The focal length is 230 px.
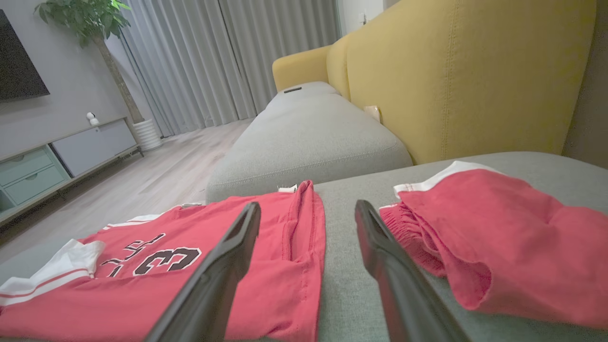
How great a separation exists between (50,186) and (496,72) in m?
2.683

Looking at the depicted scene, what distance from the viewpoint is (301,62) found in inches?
100.48

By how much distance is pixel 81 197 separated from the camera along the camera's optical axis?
6.246ft

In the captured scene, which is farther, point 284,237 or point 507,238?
point 284,237

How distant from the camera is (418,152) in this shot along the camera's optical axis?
1.935ft

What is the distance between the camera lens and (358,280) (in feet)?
0.650

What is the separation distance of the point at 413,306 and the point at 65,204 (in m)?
2.702

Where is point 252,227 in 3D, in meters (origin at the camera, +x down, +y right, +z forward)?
(0.015, -0.021, 0.094)

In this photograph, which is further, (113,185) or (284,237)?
(113,185)

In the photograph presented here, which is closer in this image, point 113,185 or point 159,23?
point 113,185

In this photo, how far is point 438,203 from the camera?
0.214 meters

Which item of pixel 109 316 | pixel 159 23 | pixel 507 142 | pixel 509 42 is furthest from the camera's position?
pixel 159 23

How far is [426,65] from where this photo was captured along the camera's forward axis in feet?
1.591

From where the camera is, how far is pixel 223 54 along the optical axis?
10.702ft

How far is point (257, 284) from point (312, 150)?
46.8 cm

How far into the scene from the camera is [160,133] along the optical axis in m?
3.761

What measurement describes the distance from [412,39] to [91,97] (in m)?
3.437

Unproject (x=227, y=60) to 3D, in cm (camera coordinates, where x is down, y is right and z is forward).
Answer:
(-183.7, -109.7, 329.6)

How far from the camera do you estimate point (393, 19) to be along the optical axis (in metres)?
0.651

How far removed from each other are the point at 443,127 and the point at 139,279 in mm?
583

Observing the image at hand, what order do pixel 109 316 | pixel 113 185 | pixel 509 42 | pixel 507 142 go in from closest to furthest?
pixel 109 316
pixel 509 42
pixel 507 142
pixel 113 185

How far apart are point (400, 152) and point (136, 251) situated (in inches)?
22.44

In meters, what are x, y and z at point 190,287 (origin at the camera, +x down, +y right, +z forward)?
(0.028, -0.033, 0.067)
